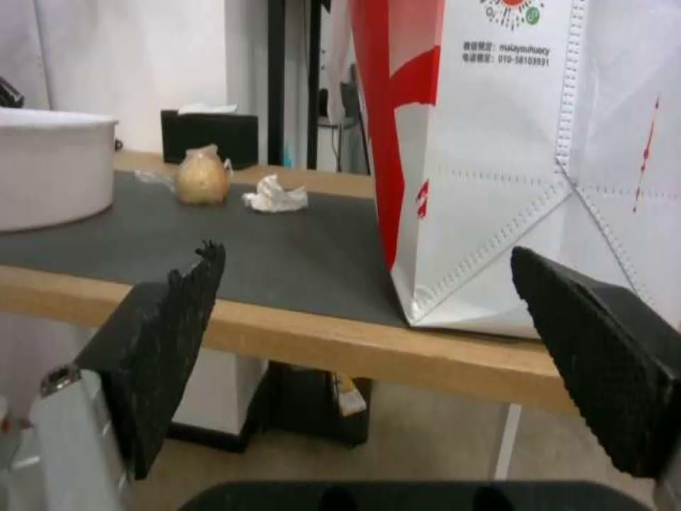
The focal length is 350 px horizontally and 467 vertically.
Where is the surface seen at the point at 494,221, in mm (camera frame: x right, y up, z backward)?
(112, 18, -253)

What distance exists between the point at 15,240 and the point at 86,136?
11.5cm

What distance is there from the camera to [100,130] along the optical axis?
0.437 m

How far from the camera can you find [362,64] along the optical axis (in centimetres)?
32.1

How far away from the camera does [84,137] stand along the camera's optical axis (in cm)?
41.5

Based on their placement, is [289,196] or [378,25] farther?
[289,196]

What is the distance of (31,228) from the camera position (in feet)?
1.323

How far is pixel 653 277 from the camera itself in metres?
0.242

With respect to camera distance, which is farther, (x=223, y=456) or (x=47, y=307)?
(x=223, y=456)

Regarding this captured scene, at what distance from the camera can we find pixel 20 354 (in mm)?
1119

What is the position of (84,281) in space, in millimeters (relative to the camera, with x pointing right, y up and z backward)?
(-239, -19, -315)

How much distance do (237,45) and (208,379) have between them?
0.795 meters

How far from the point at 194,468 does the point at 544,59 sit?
4.050 ft

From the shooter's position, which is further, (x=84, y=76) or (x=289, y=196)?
(x=84, y=76)

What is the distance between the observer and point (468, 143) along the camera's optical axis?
0.825ft

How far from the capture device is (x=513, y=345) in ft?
0.860

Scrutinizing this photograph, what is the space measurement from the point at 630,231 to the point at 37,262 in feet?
1.697
